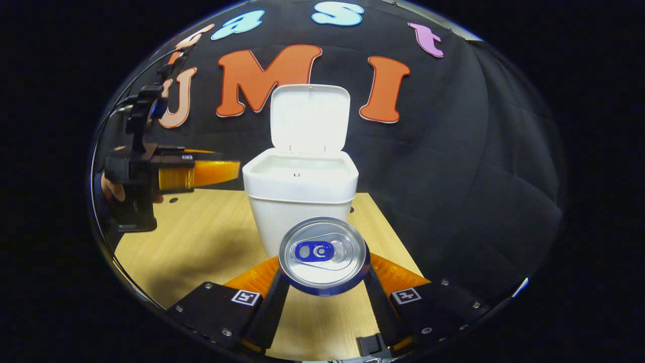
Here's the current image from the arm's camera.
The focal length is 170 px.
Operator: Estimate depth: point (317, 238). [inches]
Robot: Estimated at 4.5 inches.
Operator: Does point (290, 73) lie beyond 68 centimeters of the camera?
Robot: no
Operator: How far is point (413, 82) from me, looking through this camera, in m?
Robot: The camera is 0.399 meters from point (413, 82).
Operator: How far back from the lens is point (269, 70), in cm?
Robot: Its depth is about 35.4 centimeters.
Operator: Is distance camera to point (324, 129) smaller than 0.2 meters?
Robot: no
